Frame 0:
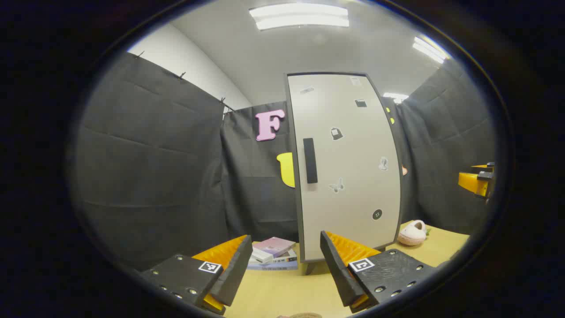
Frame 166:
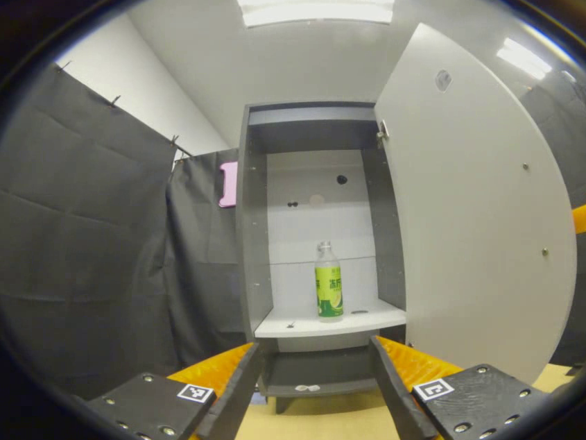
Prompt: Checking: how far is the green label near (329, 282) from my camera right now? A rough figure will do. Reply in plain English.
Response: From the look of it, the green label near (329, 282) is 500 millimeters from the camera.

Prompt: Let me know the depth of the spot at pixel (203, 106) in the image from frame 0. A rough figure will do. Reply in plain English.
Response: The camera sees the spot at pixel (203, 106) in the image from frame 0 at a depth of 1081 millimeters.

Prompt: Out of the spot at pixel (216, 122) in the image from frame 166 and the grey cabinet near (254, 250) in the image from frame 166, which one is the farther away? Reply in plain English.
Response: Between the spot at pixel (216, 122) in the image from frame 166 and the grey cabinet near (254, 250) in the image from frame 166, the more distant from the lens is the spot at pixel (216, 122) in the image from frame 166.

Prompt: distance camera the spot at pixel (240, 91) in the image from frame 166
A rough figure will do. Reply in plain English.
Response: Measured from the camera, the spot at pixel (240, 91) in the image from frame 166 is 2256 millimeters away.

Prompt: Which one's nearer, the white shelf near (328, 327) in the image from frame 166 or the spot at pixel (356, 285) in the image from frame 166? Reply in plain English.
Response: Looking at the white shelf near (328, 327) in the image from frame 166 and the spot at pixel (356, 285) in the image from frame 166, the camera sits closer to the white shelf near (328, 327) in the image from frame 166.

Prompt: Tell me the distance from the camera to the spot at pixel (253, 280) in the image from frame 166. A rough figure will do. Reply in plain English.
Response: The estimated depth of the spot at pixel (253, 280) in the image from frame 166 from the camera is 513 millimeters.

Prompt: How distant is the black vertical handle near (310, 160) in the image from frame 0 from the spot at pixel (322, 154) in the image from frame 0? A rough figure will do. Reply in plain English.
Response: From the spot at pixel (322, 154) in the image from frame 0 to the black vertical handle near (310, 160) in the image from frame 0 it is 48 millimeters.

